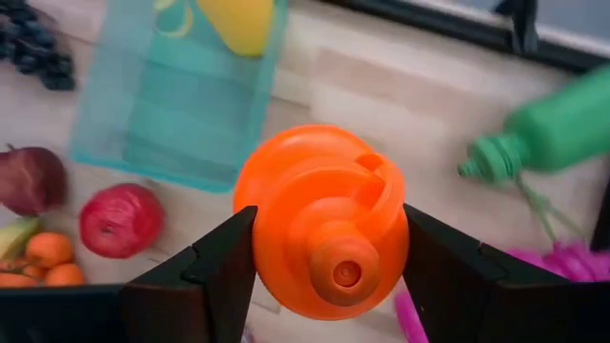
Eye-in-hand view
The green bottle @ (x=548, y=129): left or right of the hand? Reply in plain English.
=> Right.
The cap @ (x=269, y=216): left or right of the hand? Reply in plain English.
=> Left.
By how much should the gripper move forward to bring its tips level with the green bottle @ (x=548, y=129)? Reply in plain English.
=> Close to 173 mm.
